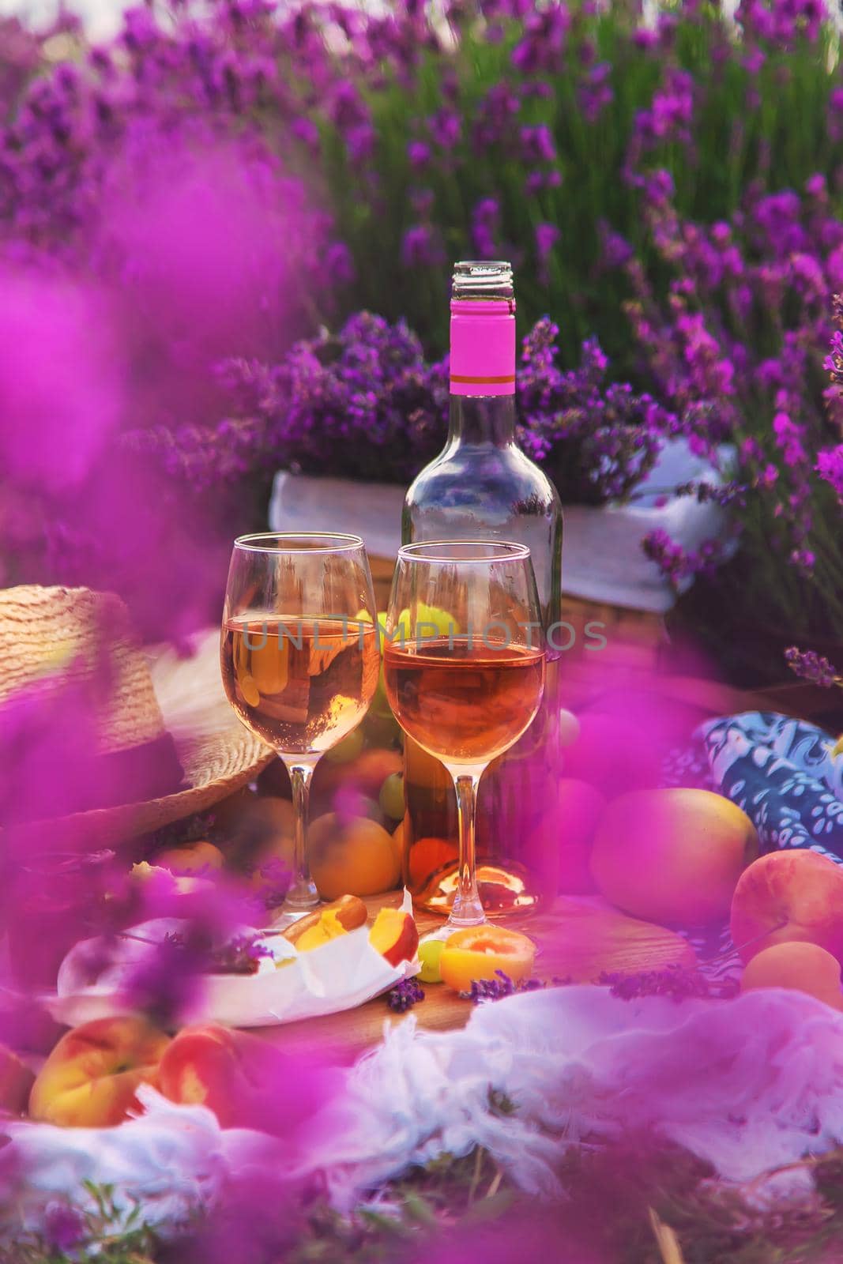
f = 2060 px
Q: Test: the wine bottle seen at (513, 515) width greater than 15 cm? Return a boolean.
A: false
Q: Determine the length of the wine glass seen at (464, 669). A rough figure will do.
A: 17 cm
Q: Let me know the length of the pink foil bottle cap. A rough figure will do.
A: 6 cm
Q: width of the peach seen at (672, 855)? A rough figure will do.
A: 8 cm
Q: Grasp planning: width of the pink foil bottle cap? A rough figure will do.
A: 3 cm
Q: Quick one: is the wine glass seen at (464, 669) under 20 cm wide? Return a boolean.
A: true
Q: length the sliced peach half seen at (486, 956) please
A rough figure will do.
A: 4 cm
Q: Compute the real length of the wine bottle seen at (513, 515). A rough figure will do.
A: 31 cm
